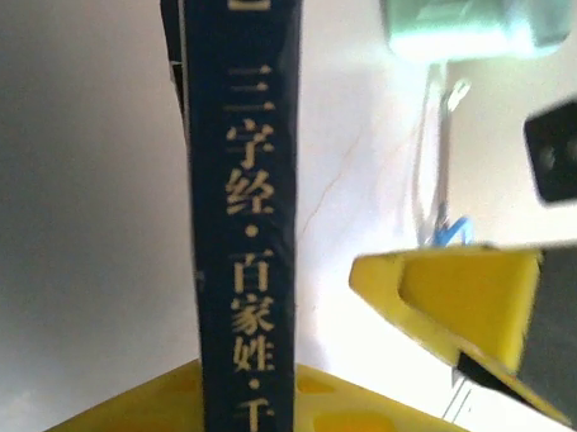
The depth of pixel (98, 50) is 0.175 m.
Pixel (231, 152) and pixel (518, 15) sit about 0.333 m from each other.
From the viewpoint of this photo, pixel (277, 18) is 0.045 m away.
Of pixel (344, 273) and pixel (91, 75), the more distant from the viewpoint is pixel (344, 273).
